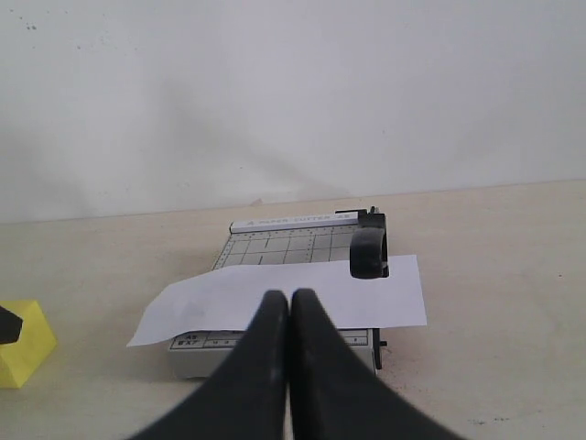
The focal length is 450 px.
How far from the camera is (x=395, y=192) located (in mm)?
679

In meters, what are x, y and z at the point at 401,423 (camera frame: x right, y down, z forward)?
(0.015, 0.030, 0.062)

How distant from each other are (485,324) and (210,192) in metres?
0.469

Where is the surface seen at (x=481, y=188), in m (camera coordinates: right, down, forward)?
(0.271, -0.019, 0.650)

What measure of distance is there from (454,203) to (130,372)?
451 millimetres

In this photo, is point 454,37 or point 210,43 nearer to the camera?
point 454,37

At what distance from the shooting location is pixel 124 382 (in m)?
0.423

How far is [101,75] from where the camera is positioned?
2.241 feet

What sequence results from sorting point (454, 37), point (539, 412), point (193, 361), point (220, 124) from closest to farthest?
point (539, 412) → point (193, 361) → point (454, 37) → point (220, 124)

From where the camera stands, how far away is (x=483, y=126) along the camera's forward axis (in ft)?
2.008

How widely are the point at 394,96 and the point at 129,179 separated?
44.6cm

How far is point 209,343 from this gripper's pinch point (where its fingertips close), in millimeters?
295

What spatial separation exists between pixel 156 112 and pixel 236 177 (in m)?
0.157

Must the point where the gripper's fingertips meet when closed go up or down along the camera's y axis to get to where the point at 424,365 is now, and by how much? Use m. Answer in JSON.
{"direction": "down", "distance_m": 0.105}

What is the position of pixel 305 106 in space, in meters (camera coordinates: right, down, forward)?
(0.020, -0.135, 0.644)

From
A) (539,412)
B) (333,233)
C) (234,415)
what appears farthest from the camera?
(333,233)

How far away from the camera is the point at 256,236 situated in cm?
55.4

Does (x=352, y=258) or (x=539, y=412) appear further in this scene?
(x=539, y=412)

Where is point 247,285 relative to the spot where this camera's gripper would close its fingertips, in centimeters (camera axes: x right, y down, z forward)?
(-4.4, 5.3, 33.4)

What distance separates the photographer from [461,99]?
0.602 m

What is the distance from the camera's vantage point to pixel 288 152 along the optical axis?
26.84 inches

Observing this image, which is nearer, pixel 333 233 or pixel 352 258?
pixel 352 258

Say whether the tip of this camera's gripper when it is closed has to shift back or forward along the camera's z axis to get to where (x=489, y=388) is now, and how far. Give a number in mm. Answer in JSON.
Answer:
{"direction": "forward", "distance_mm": 228}

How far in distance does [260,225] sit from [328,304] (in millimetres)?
189

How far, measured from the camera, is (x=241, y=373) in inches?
3.04

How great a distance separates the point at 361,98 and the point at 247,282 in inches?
12.33

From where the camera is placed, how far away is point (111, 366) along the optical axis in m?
0.446
